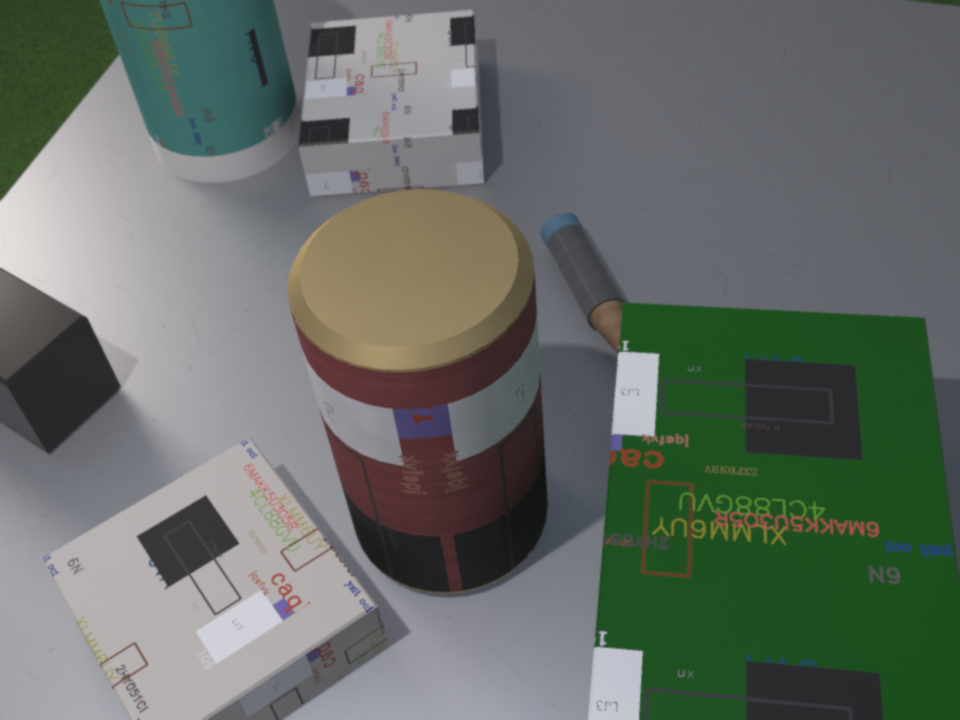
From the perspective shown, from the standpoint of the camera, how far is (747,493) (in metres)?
0.340

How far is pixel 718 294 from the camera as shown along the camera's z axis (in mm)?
464

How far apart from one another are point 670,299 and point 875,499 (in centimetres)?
14.7

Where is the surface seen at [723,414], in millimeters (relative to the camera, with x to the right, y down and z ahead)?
(73, 16, 359)

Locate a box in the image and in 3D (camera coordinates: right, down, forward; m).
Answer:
(217,597), at (-0.080, 0.072, 0.363)

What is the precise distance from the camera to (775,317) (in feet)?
1.252

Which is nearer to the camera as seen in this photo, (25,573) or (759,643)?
(759,643)

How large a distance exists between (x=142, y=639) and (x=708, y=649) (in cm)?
16.6

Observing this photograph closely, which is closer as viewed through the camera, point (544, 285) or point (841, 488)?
point (841, 488)

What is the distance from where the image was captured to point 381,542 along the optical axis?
0.371 m

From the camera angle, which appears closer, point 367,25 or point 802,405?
point 802,405

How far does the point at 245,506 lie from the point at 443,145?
187 mm

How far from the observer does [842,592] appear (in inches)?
12.52

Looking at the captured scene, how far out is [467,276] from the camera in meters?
0.310

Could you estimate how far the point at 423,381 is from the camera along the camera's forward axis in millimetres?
301

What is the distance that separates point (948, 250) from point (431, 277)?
254 millimetres

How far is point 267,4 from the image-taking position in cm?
49.1

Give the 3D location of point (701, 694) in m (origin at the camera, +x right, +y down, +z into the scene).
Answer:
(0.056, 0.085, 0.303)
